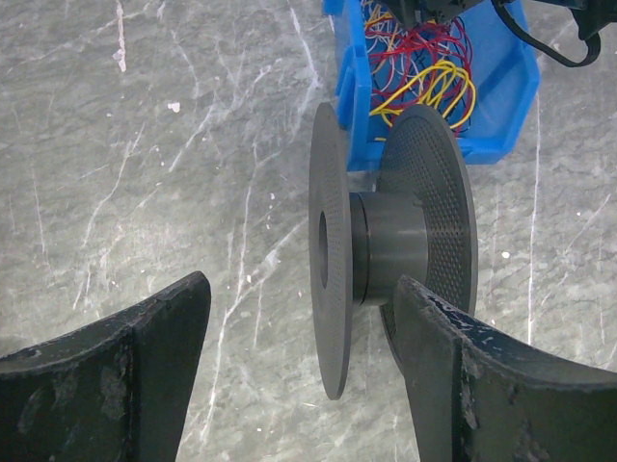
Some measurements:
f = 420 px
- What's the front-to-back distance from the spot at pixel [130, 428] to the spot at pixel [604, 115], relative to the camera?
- That's about 374 millimeters.
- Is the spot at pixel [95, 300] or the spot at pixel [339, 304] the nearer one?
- Closer: the spot at pixel [339, 304]
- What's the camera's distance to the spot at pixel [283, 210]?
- Its depth is about 404 millimeters.
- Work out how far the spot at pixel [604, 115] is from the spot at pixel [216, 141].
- 433 millimeters
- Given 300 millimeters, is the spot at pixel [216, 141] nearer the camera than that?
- nope
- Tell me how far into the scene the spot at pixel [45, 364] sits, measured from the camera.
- I'd say 69 millimeters.
